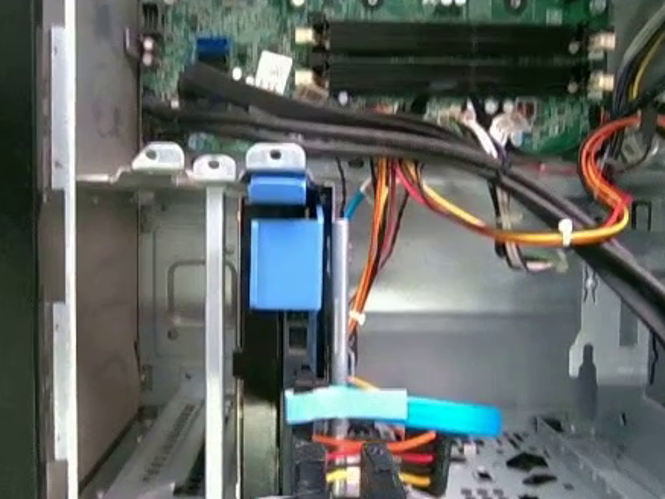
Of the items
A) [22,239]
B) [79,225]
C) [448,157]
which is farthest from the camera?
[448,157]

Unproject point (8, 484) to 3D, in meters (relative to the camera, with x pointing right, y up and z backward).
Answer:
(-0.088, -0.064, -0.160)

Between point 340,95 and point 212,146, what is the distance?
0.071m

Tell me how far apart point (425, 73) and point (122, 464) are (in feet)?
0.762

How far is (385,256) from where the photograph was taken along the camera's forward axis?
0.335 m

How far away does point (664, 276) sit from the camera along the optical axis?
0.339 metres

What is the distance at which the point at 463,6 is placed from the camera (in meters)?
0.311

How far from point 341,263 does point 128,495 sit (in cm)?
11.6

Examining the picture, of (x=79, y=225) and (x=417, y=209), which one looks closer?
(x=79, y=225)

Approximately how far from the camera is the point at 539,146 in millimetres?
319

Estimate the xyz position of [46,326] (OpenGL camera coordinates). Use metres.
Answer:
(-0.079, -0.021, -0.163)

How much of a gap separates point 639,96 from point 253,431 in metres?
0.253

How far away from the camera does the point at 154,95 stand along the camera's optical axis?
30.7cm

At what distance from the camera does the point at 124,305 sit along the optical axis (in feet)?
0.972

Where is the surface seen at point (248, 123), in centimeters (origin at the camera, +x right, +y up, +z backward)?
(-3.5, 5.2, -24.6)

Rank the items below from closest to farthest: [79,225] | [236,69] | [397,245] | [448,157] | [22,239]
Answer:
1. [22,239]
2. [79,225]
3. [448,157]
4. [236,69]
5. [397,245]

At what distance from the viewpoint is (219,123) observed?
251 millimetres

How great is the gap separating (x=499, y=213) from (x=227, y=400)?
0.500 ft

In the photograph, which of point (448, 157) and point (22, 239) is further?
point (448, 157)

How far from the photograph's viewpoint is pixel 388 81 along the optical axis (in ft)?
1.001

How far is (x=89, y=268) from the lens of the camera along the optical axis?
0.246m

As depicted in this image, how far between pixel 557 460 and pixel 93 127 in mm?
265

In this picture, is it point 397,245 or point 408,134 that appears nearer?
point 408,134
